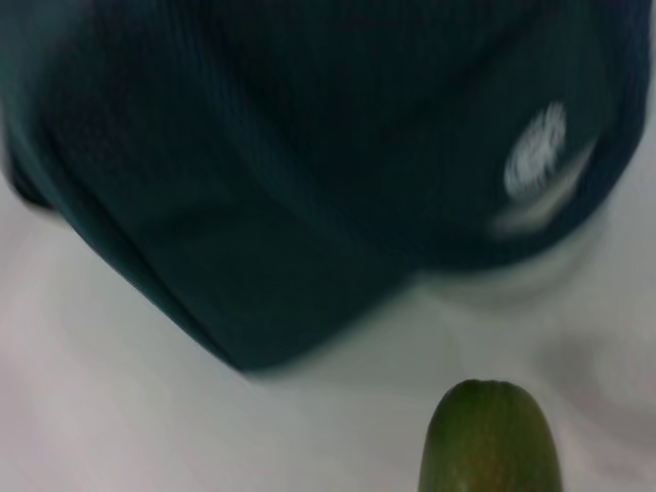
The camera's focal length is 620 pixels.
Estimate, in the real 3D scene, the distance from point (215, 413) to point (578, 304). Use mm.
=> It's about 179 mm.
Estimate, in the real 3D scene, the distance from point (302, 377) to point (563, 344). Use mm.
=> It's about 121 mm.
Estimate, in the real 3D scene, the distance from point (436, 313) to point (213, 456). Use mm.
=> It's about 125 mm.
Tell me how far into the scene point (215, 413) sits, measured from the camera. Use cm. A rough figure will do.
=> The camera is 31 cm from point (215, 413).
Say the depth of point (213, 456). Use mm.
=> Point (213, 456) sits about 294 mm away.
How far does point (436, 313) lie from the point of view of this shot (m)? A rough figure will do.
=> That's 0.30 m.
